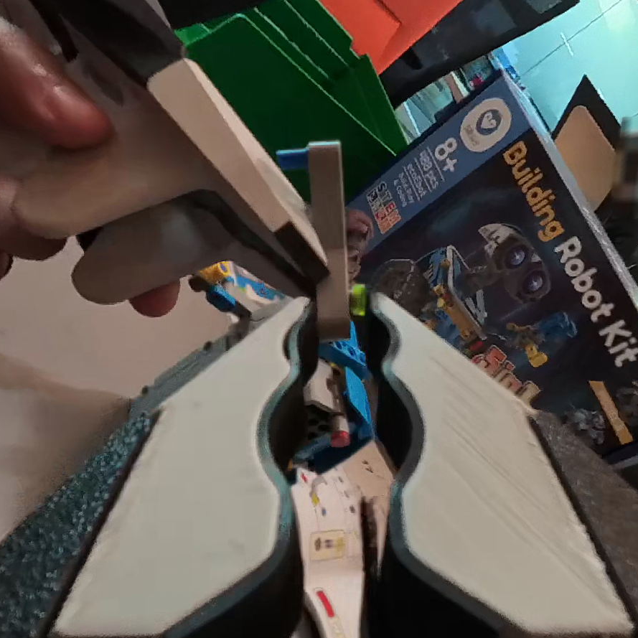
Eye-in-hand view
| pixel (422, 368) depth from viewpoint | 10.5 cm |
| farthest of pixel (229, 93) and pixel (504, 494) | Pixel (229, 93) |
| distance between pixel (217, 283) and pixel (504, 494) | 19.0 cm |
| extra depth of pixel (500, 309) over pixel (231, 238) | 28.0 cm |
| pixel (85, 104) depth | 15.5 cm |
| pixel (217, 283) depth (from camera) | 25.1 cm |
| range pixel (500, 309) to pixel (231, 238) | 32.9 cm |
